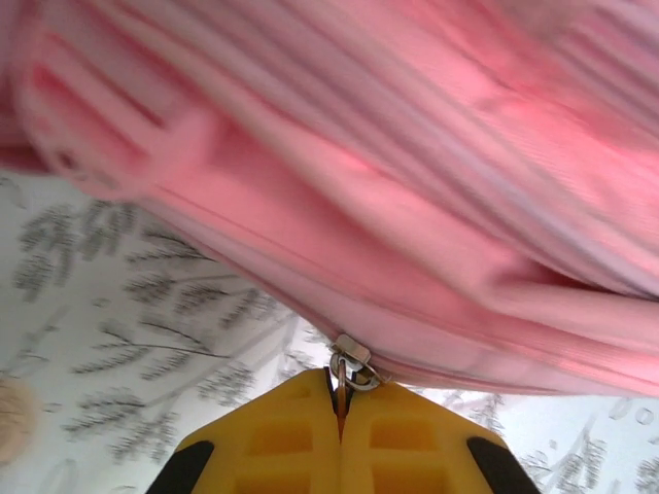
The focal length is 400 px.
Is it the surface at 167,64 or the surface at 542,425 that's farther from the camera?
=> surface at 542,425
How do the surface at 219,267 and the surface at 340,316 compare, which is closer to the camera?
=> surface at 340,316
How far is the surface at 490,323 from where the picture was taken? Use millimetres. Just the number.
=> 103
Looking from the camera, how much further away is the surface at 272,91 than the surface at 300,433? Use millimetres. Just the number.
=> 33
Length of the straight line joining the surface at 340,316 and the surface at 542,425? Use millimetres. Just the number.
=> 111
